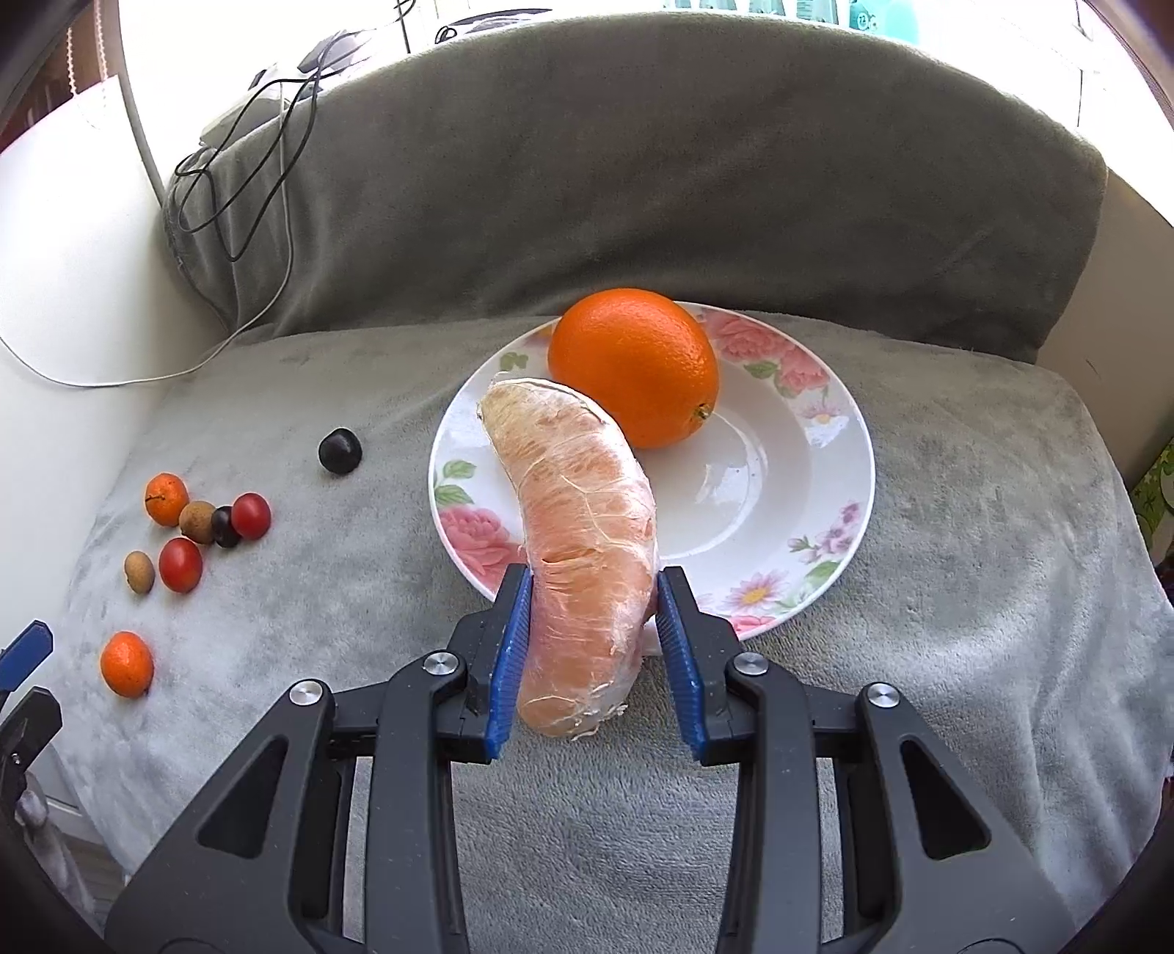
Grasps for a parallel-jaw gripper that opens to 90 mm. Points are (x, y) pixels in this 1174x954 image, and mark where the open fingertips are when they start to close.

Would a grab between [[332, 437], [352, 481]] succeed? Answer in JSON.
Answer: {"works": true}

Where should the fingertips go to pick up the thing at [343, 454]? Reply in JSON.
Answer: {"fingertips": [[307, 476], [379, 435]]}

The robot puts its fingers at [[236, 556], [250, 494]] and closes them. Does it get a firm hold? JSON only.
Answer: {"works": true}

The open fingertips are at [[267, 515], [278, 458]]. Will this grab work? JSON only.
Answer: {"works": false, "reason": "finger_hits_object"}

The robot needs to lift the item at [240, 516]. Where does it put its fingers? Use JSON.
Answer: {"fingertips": [[237, 565], [264, 480]]}

